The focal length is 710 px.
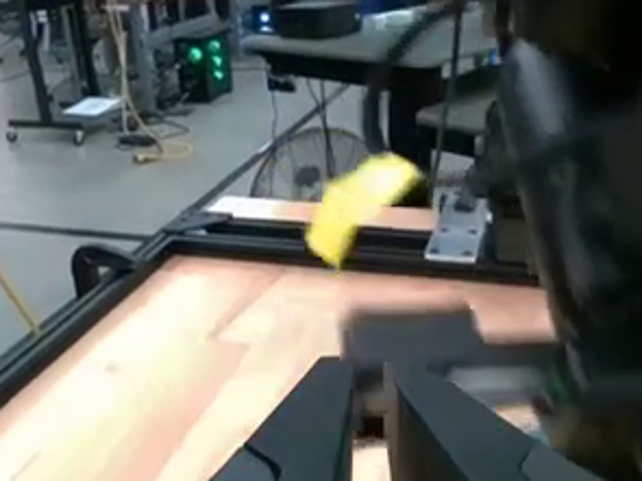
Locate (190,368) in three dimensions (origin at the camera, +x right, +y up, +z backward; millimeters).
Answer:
(-108, -105, -572)

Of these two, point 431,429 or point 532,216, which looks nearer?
point 431,429

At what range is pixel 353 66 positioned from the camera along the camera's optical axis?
1155mm

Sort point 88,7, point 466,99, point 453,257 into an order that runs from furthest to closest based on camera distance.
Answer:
point 88,7 > point 466,99 > point 453,257

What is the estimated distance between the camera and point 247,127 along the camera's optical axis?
4499mm

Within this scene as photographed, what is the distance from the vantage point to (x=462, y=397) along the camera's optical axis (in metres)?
0.09

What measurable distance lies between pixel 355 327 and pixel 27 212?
3501 millimetres

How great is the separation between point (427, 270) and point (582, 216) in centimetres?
50.7

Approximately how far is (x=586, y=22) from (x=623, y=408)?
0.339 ft

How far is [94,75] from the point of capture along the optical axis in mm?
4737

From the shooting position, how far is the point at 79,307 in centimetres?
64.5

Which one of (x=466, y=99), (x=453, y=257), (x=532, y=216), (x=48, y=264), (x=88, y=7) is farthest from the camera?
(x=88, y=7)

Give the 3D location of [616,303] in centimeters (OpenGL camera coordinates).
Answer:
(7.5, -1.6, -18.1)

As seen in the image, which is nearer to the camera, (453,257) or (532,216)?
(532,216)

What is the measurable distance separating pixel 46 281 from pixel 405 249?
2.26m

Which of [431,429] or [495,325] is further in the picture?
[495,325]

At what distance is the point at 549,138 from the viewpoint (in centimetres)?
21.3

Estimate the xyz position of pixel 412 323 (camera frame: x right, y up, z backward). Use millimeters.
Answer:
(23, -21, -179)

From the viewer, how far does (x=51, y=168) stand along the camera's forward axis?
396.8 centimetres

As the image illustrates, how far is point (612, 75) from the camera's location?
0.21 metres

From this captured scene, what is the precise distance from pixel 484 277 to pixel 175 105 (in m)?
4.52

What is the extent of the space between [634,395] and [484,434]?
103 millimetres

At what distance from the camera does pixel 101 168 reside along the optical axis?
3.92m
